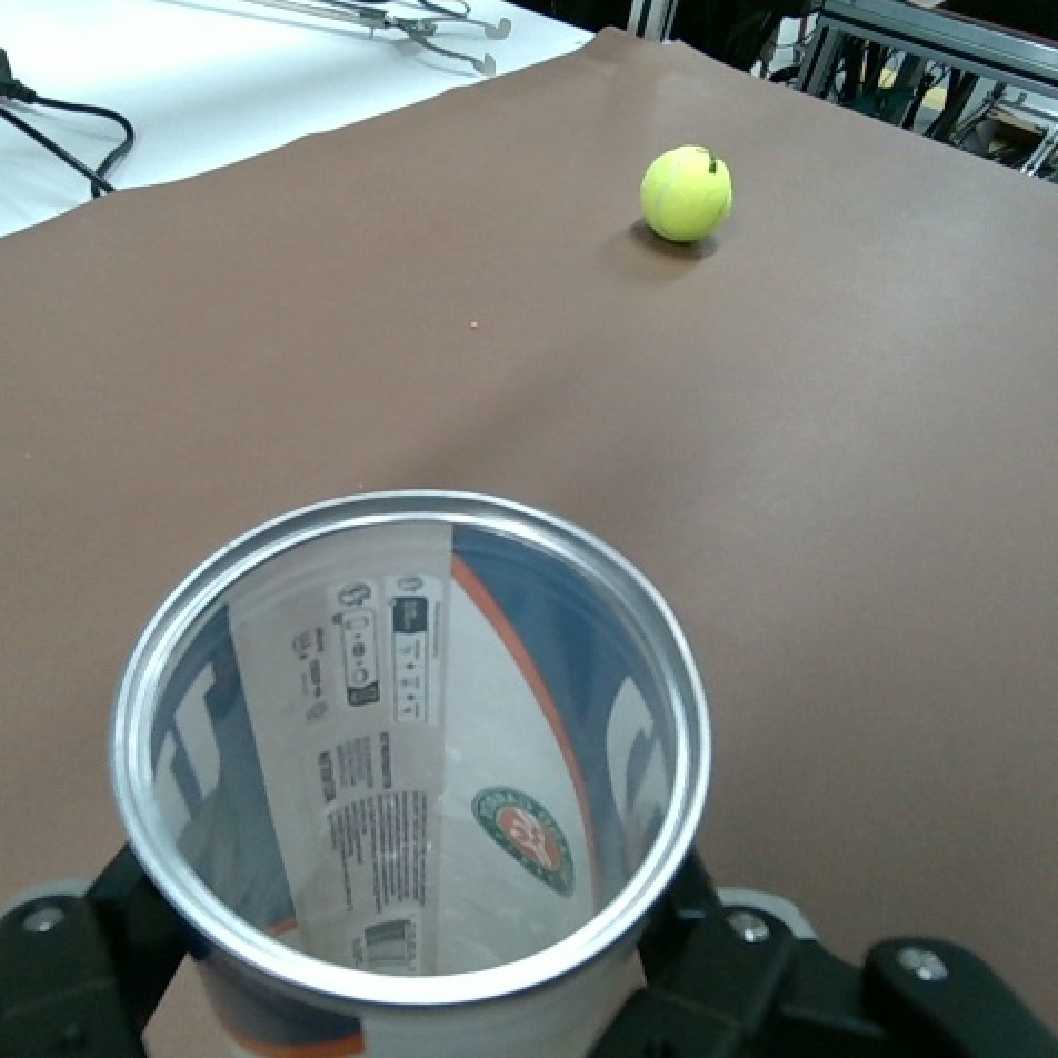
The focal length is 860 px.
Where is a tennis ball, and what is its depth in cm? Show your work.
Pixel: (687, 181)
Edges: (686, 145), (686, 241)
Size in pixels = 241 - 145 = 96 px
Real size: about 6.7 cm
Depth = focal length * real size / size in pixels = 860 * 6.7 / 96 = 60.0 cm
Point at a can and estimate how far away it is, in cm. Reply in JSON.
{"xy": [412, 730], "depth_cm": 16.6}
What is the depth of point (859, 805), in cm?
33.9
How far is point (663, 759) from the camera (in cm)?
12.7
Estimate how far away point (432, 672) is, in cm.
15.7
